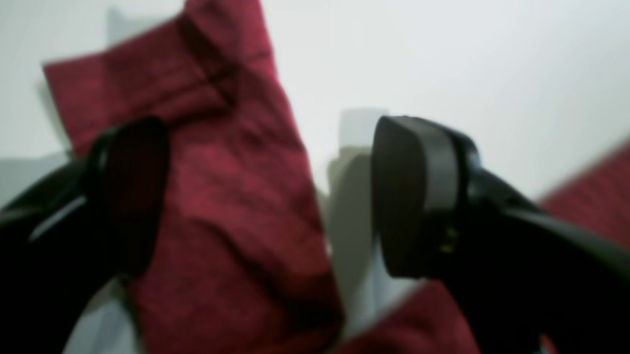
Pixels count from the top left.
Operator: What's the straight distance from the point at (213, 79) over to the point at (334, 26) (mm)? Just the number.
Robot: 43
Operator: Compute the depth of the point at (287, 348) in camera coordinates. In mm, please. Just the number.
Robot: 110
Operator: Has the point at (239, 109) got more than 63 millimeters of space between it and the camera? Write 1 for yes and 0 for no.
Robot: 1
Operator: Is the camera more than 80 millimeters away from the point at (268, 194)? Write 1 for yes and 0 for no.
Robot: 1
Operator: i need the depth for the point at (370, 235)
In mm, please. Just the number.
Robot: 121
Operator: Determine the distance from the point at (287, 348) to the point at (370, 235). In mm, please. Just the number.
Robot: 42
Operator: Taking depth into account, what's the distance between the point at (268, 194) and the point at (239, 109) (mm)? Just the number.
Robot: 27
